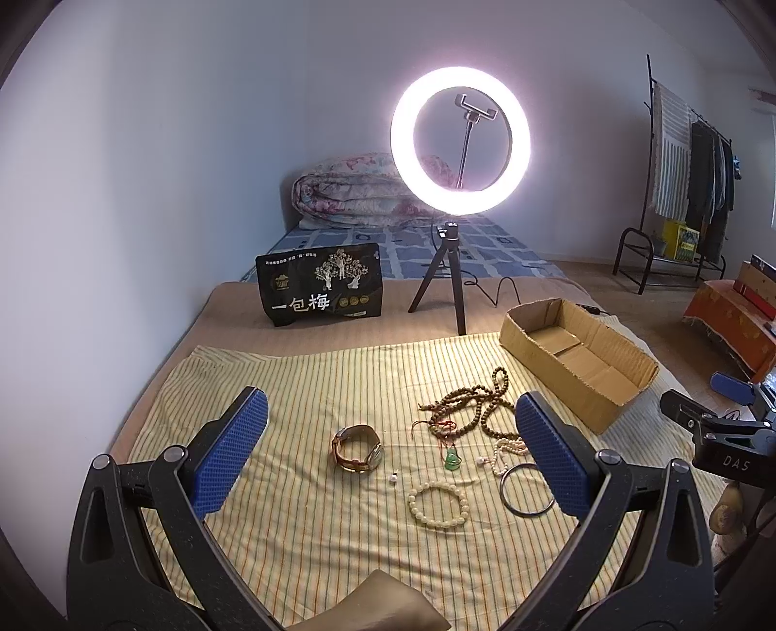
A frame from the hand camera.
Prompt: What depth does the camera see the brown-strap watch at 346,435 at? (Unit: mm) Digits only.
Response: 335

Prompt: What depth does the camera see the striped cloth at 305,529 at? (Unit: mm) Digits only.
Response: 233

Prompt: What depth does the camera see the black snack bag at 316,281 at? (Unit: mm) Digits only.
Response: 545

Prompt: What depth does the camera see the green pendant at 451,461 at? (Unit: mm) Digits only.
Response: 308

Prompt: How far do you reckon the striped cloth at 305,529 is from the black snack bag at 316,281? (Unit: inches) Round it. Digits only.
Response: 16

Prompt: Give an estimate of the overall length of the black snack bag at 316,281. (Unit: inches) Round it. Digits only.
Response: 9

